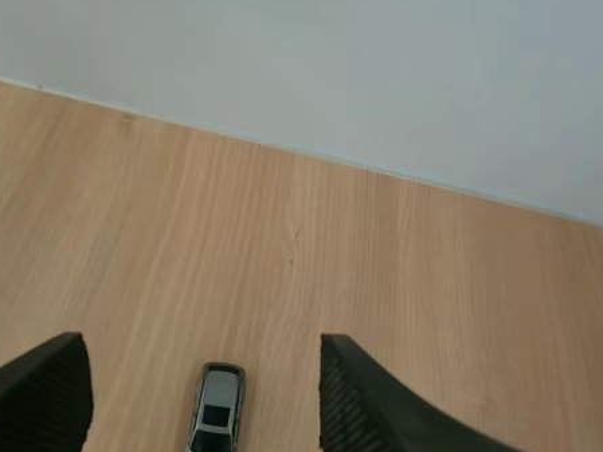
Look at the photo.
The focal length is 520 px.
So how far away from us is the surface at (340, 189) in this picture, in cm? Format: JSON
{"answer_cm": 40}
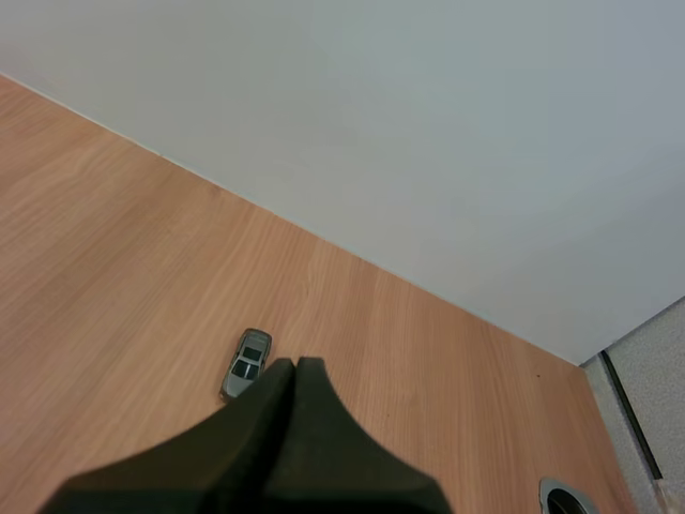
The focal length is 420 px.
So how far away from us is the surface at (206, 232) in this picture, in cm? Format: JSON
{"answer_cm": 42}
